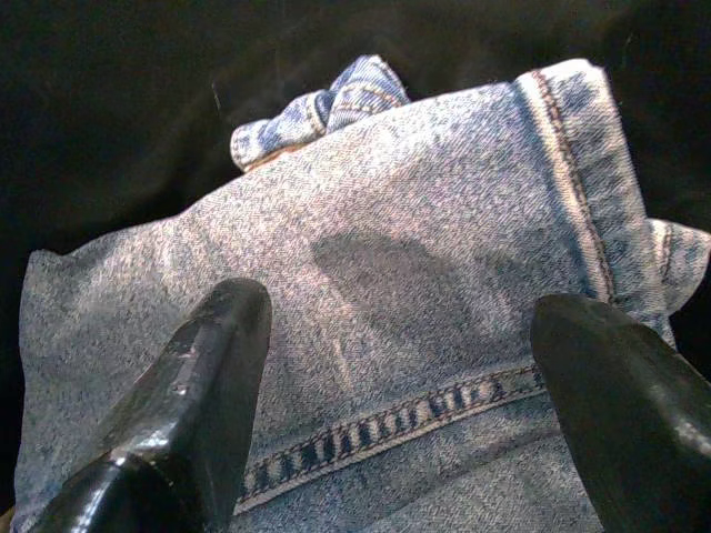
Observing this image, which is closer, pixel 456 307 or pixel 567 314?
pixel 567 314

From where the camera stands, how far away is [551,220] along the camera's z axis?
0.318ft

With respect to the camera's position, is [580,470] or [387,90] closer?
[580,470]

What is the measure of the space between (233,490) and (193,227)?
0.073 metres

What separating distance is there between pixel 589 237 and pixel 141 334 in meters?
0.115

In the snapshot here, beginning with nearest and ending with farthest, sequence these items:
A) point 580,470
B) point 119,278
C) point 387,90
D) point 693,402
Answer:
point 693,402, point 580,470, point 387,90, point 119,278

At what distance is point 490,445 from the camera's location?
0.114 metres

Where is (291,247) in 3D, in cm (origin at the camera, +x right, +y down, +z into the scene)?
(-1.8, -0.6, 11.6)

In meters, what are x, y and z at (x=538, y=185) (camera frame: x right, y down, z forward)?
(0.037, -0.018, 0.095)

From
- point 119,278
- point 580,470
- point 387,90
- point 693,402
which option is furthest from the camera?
point 119,278

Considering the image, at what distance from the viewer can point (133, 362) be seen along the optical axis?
125mm

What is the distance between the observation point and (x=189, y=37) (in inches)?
4.80

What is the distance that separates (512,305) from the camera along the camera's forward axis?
0.108 meters

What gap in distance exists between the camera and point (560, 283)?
0.103 m

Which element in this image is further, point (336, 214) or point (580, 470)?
point (336, 214)

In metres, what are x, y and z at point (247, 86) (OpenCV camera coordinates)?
(-0.031, -0.050, 0.122)

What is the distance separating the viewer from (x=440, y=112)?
0.321 ft

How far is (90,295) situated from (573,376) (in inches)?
4.93

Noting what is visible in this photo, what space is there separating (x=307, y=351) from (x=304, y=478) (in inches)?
1.28

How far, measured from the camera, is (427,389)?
116 millimetres

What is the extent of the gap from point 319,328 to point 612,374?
6.9 centimetres

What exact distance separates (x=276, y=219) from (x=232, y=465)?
0.061 meters

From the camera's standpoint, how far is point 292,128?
11.6 cm
